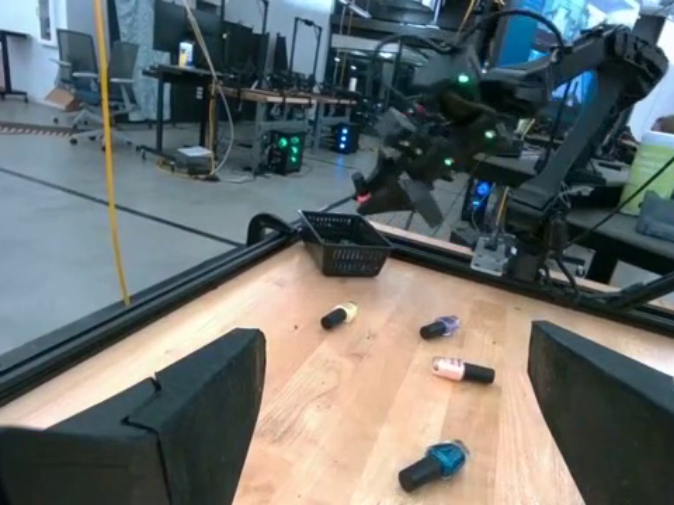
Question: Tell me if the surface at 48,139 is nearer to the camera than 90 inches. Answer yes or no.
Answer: No

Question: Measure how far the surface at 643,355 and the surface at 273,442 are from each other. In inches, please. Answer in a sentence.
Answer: They're about 20.0 inches apart.

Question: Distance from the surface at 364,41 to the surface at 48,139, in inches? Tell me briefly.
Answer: roughly 141.3 inches

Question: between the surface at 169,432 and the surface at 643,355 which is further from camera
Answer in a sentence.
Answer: That would be the surface at 643,355.

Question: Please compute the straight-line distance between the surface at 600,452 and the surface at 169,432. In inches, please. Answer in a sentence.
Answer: I'd say 2.8 inches.

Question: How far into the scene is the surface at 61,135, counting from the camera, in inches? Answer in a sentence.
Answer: I'd say 194.1 inches.

